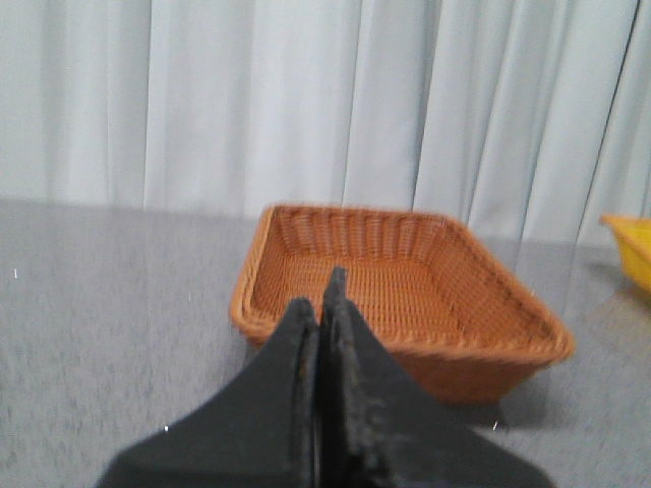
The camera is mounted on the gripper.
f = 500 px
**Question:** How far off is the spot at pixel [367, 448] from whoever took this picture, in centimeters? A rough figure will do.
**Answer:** 6 centimeters.

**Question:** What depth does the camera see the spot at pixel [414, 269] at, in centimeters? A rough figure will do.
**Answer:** 61 centimeters.

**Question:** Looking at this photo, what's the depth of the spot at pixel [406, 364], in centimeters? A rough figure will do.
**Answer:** 33 centimeters.

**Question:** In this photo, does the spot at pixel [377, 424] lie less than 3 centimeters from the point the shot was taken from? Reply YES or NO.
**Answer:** NO.

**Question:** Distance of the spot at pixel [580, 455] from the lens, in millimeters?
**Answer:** 329 millimeters.

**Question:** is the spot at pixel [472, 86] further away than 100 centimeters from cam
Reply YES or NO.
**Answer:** NO.

